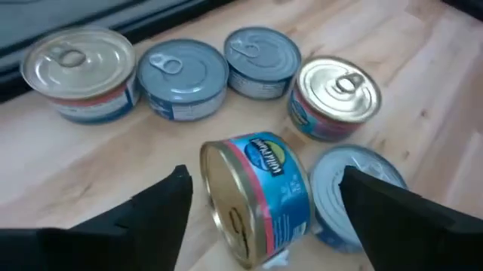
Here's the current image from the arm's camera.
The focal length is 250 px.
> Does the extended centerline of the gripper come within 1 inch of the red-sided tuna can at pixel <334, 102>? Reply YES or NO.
NO
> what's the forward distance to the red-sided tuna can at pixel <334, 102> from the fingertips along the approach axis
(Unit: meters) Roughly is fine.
0.13
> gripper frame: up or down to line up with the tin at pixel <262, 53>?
up
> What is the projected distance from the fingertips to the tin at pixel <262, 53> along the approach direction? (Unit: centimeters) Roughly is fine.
19
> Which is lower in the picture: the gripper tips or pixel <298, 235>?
pixel <298, 235>
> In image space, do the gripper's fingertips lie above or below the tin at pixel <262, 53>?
below
